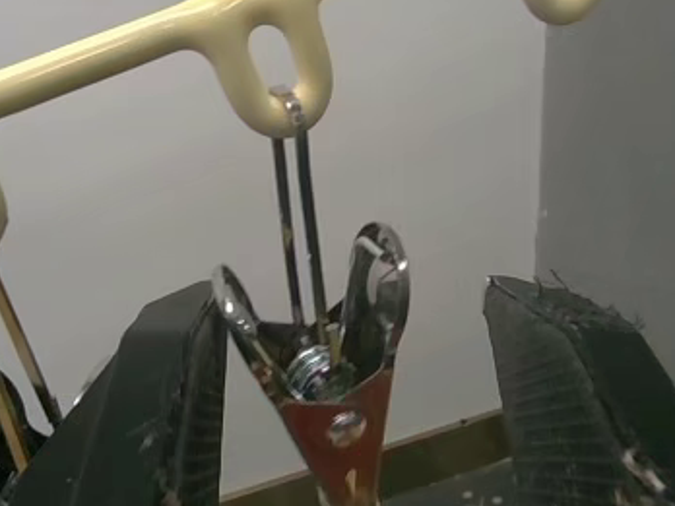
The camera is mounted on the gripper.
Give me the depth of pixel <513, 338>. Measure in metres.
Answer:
0.099
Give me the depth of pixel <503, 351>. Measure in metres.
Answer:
0.105
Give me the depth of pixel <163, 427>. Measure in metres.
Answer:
0.068
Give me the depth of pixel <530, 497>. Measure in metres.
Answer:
0.093
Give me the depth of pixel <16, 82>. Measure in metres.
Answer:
0.115
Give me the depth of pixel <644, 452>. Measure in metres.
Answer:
0.067
